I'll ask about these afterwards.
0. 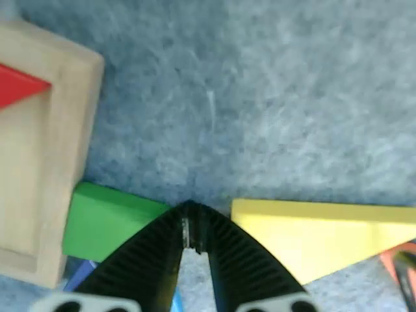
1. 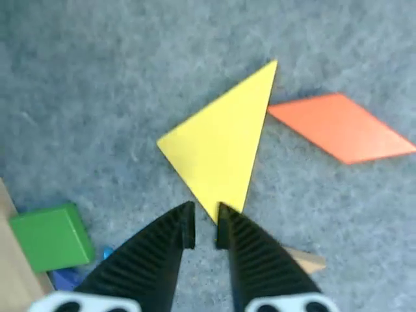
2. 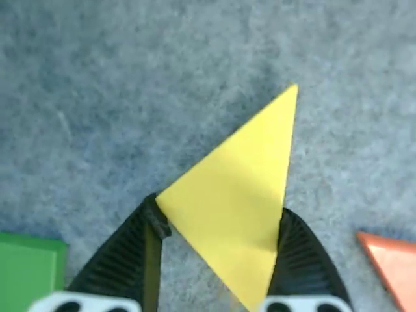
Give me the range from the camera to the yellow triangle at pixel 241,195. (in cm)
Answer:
11.0 centimetres
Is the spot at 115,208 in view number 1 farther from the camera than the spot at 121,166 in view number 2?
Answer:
yes
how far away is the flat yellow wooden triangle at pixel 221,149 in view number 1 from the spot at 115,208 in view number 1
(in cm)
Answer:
7.1 centimetres
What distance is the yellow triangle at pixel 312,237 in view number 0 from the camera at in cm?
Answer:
10.9 centimetres
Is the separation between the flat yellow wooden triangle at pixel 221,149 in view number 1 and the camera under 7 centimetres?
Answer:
no
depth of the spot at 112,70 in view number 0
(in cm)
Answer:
8.6 centimetres
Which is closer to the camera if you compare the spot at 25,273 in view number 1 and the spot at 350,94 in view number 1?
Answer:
the spot at 350,94 in view number 1
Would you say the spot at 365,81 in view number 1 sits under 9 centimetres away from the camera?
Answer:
no
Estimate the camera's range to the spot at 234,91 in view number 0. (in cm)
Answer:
8.7 centimetres
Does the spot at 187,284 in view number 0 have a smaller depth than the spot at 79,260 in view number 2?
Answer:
no
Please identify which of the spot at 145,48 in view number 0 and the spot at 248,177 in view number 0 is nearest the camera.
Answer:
the spot at 145,48 in view number 0
